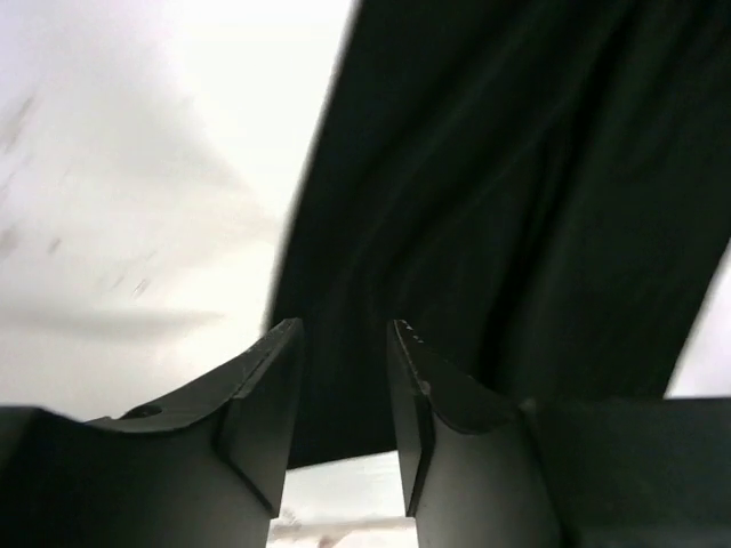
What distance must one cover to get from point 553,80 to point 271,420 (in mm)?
218

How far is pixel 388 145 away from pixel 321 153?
32 millimetres

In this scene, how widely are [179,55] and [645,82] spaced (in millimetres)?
252

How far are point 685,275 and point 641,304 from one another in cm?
4.9

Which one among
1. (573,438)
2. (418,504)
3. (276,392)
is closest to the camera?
(573,438)

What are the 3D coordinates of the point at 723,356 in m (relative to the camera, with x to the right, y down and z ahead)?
(0.311, 0.065, 0.374)

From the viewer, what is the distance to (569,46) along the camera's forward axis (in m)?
0.224

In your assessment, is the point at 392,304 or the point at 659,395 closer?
the point at 392,304

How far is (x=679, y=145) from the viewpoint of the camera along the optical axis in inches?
11.12

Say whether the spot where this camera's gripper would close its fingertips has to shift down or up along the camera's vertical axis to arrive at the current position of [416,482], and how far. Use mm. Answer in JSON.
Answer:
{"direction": "down", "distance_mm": 22}

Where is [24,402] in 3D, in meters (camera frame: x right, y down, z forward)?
(-0.122, 0.045, 0.162)

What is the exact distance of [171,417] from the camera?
6.9 cm

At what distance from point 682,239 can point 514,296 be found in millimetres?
159

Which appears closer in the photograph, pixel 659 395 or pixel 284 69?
pixel 284 69

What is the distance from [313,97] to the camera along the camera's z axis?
7.12 inches

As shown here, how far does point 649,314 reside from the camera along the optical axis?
312 millimetres

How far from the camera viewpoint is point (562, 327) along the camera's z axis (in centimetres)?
27.4

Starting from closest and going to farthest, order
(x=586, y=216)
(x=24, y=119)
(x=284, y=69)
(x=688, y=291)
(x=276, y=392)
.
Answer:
(x=276, y=392), (x=24, y=119), (x=284, y=69), (x=586, y=216), (x=688, y=291)

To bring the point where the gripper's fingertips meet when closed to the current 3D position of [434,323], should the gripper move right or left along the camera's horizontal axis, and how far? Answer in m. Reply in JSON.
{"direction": "right", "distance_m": 0.045}

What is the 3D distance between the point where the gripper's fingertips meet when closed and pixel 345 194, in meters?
0.070

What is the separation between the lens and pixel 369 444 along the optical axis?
0.232 metres

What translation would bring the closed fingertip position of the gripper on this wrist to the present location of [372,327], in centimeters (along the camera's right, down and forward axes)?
(1.2, 0.6, 6.6)

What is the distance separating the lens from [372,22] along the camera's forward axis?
18.4cm

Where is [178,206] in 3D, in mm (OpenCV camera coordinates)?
(-68, -28, 169)

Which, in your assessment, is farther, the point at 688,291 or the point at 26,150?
the point at 688,291

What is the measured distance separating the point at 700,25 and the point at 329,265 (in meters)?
0.268

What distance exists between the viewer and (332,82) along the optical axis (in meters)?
0.183
